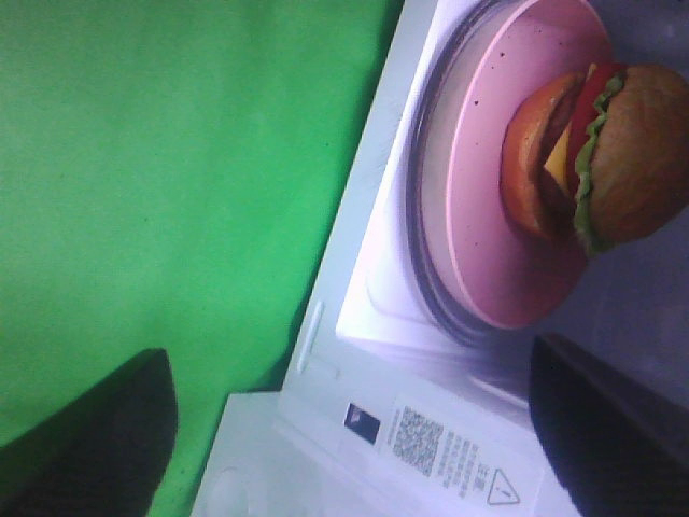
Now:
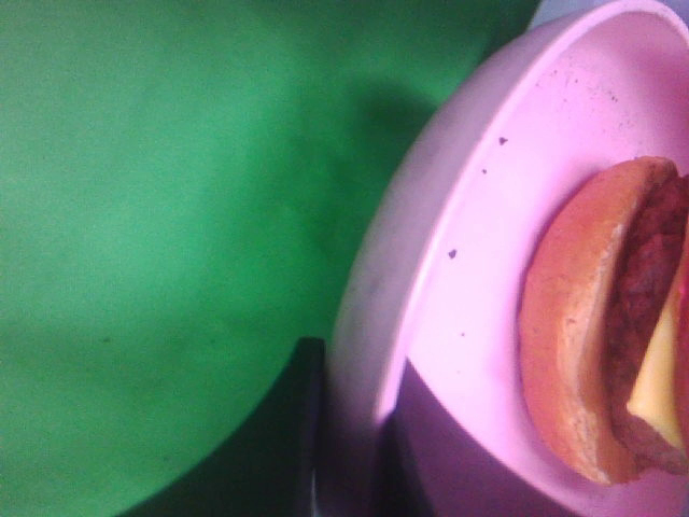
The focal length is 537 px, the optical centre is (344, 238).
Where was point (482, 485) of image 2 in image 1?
on the gripper
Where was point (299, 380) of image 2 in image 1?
on the gripper
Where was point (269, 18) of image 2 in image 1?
out of view
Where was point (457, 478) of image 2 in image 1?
on the gripper
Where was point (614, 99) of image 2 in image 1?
out of view
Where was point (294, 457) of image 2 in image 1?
on the gripper
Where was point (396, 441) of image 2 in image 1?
on the gripper
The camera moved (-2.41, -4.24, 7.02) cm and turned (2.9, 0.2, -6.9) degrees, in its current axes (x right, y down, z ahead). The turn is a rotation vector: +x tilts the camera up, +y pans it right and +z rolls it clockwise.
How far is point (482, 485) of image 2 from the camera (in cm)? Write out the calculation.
Same point in image 1: it moves with the camera, so can't triangulate
Depth by eye ≈ 6.6 cm
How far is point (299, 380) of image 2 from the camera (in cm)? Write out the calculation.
Same point in image 1: it moves with the camera, so can't triangulate
Depth by eye ≈ 9.7 cm
